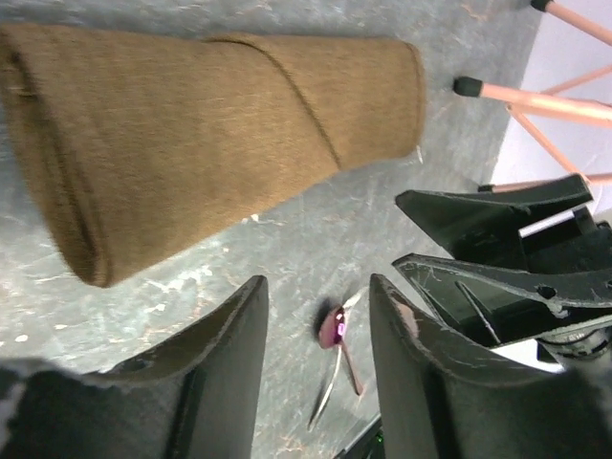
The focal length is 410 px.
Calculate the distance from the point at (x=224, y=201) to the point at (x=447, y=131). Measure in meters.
My estimate is 0.349 m.

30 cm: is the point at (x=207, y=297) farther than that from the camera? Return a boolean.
false

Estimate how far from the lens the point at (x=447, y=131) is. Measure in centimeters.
45.4 cm.

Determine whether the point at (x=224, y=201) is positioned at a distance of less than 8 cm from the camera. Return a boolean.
false

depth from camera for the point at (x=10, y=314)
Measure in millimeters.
Somewhere near 154 mm.

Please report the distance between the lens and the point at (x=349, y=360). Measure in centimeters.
It's 43.7 cm away.

